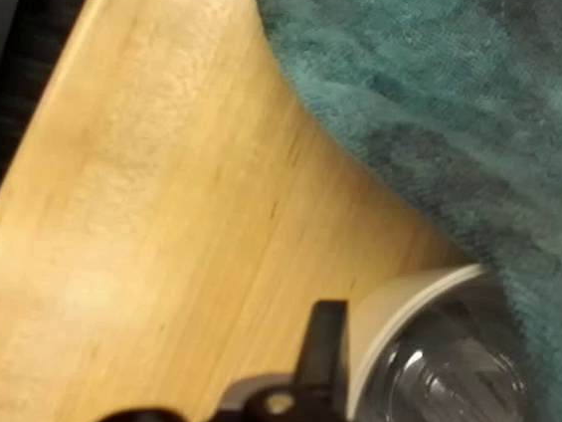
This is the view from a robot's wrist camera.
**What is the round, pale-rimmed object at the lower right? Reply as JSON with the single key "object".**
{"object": "container"}

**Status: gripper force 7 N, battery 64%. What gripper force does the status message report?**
7 N

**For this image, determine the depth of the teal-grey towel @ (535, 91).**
Roughly 27.2cm.

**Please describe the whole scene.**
A light wooden surface fills much of the view, with a mottled teal and grey cloth covering the upper right. At the lower right is a pale-rimmed round container with something clear and shiny inside. Dark, blurry parts, probably the gripper's, show along the bottom edge.

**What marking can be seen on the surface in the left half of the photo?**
Streaky wood grain

